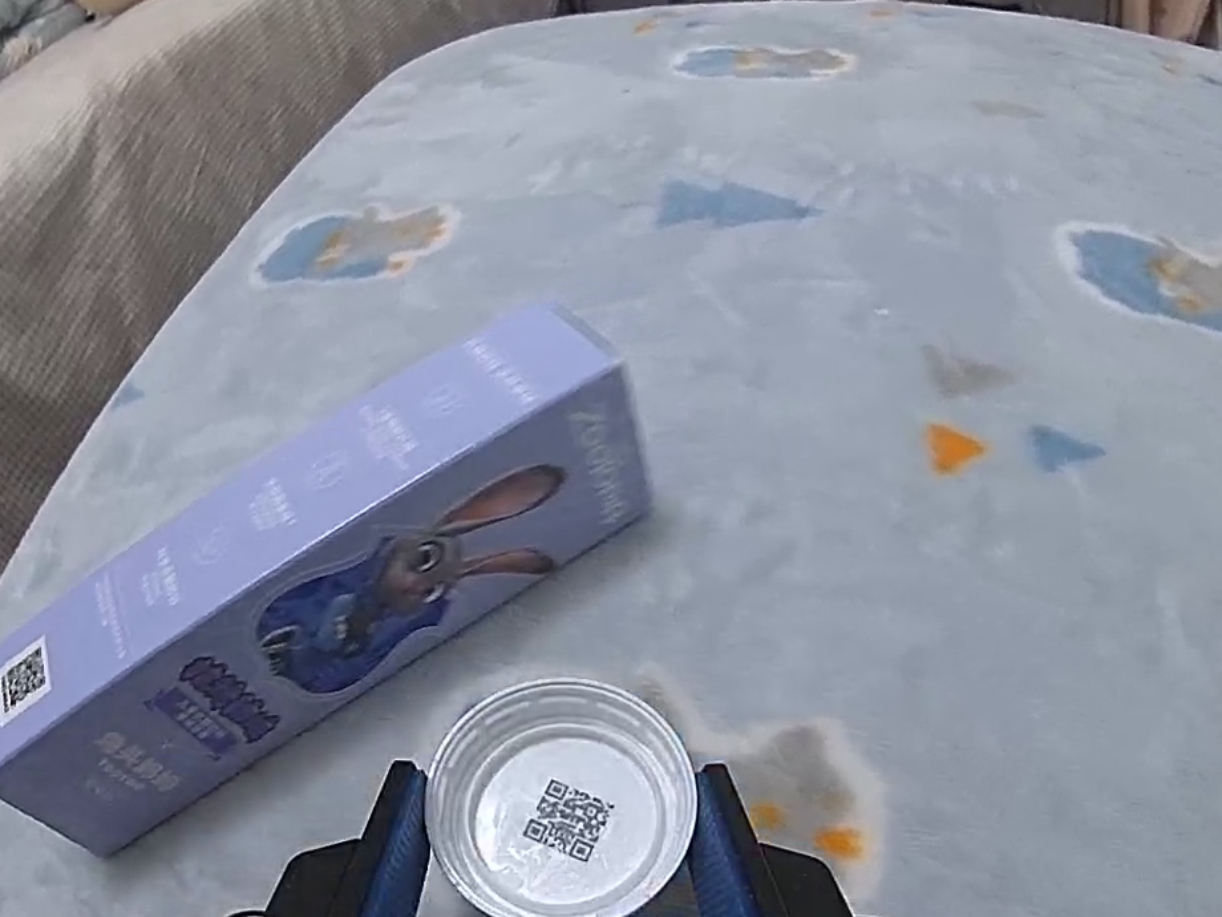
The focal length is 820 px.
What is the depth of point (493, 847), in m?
0.123
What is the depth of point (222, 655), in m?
0.141
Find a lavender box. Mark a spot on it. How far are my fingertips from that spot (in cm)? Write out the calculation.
Where the fingertips would meet: pixel (566, 805), depth ≈ 12.9 cm
Lavender box: pixel (347, 550), depth ≈ 14.2 cm
Forward = object depth - fingertip depth = 14.2 - 12.9 = 1.3 cm
Right of the fingertips ≈ -3.9 cm
Down from the fingertips ≈ -4.2 cm
Total distance = √(forward² + right² + down²) = √(1.3² + (-3.9)² + (-4.2)²) = 5.9 cm
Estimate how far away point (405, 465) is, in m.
0.143
